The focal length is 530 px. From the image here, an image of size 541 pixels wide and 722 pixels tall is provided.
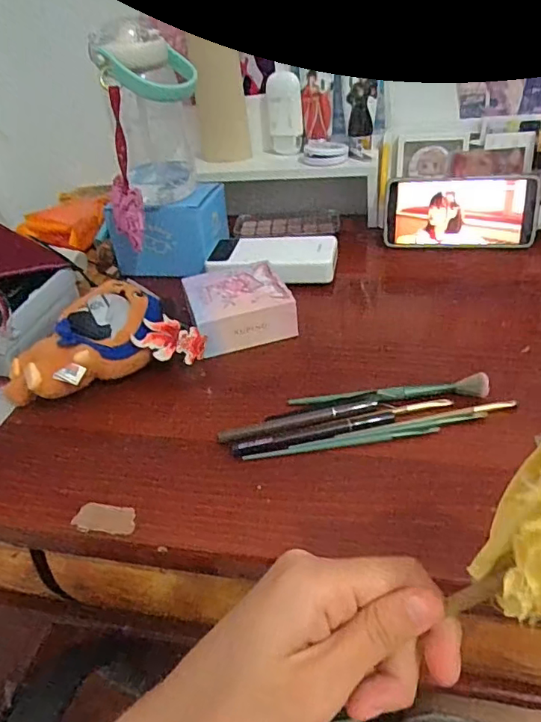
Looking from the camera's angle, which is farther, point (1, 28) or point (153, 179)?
point (1, 28)

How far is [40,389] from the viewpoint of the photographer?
1.394 ft

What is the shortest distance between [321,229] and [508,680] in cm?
52.0

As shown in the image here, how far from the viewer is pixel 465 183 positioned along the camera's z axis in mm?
605

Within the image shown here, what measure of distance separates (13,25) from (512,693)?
978 mm

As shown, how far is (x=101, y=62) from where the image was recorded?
499mm

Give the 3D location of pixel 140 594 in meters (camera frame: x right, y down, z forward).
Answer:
(-0.102, 0.185, 0.421)

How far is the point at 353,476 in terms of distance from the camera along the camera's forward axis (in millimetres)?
380

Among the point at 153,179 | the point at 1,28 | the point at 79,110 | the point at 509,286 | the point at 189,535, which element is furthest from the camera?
the point at 79,110

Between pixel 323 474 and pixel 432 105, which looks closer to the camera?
pixel 323 474

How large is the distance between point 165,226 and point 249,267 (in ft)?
0.391

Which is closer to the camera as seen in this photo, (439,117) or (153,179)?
(153,179)

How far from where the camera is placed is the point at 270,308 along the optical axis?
0.486 metres

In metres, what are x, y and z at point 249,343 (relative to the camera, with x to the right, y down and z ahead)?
(-0.020, -0.017, 0.504)

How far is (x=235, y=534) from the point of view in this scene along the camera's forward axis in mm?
359

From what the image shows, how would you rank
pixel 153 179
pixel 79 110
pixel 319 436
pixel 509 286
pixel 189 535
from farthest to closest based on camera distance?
1. pixel 79 110
2. pixel 509 286
3. pixel 153 179
4. pixel 319 436
5. pixel 189 535

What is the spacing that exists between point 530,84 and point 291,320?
1.480ft

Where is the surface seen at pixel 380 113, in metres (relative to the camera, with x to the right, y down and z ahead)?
(0.144, -0.324, 0.697)

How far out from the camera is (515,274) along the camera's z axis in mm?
650

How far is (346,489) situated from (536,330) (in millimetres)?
438

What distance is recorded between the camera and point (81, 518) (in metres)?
0.363

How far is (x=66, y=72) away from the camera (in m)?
0.831

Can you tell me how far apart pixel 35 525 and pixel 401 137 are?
616 mm
